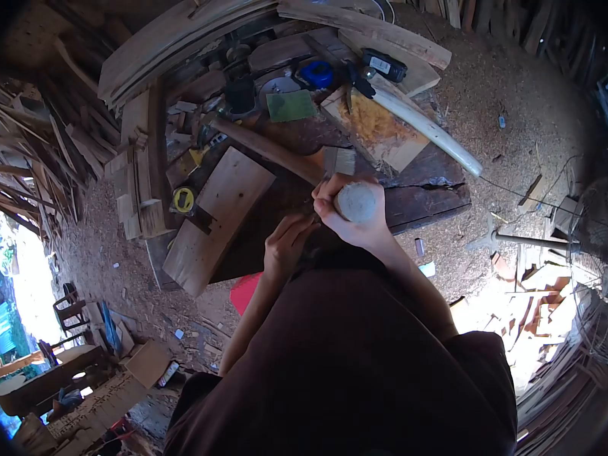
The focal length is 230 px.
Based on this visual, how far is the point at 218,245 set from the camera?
1.504ft

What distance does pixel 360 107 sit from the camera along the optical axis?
0.415 metres

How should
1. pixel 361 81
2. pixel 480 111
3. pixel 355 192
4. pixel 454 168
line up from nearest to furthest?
pixel 355 192
pixel 361 81
pixel 454 168
pixel 480 111

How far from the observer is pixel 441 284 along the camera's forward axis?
50.09 inches

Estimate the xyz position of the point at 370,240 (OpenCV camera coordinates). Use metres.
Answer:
(0.074, 0.014, 0.255)

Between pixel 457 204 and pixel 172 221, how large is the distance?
0.659m

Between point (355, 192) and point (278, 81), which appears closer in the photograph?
point (355, 192)

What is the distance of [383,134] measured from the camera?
0.411 meters

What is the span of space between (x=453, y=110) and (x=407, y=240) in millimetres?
976

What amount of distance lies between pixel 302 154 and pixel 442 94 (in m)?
1.410

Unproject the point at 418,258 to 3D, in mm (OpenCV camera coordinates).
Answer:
(700, 184, 1292)

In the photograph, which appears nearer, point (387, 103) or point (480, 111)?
point (387, 103)

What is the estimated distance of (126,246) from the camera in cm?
148.1

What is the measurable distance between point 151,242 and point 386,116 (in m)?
0.634

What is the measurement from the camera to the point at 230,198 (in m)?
0.450

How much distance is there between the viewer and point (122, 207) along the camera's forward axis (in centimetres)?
39.0

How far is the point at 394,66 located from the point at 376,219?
0.367m

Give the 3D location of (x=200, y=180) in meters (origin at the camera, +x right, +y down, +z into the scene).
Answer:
(-0.238, -0.110, 0.490)

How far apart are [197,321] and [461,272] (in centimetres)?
186.6

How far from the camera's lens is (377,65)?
38.9 cm

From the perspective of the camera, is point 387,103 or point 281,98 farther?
point 281,98

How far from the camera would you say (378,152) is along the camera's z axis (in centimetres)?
41.6

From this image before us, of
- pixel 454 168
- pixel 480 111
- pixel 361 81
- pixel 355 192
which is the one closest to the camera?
pixel 355 192
